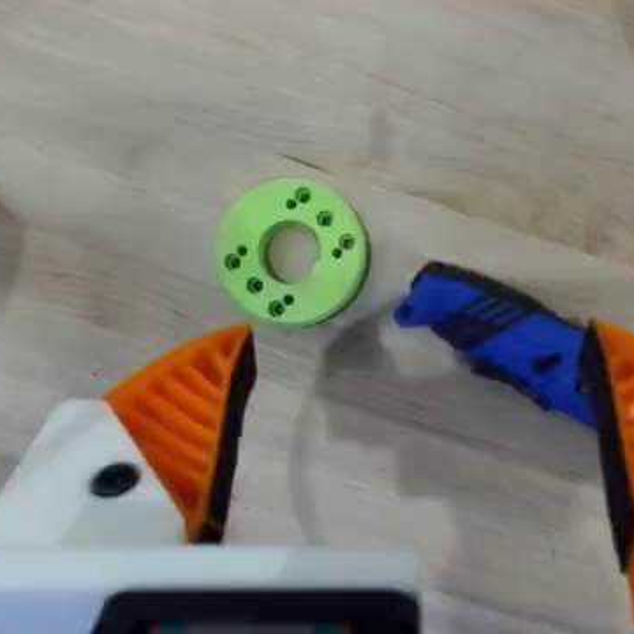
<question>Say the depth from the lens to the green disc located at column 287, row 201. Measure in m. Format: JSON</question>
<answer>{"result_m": 0.385}</answer>
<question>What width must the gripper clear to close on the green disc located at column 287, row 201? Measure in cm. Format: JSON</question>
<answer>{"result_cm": 9.0}</answer>
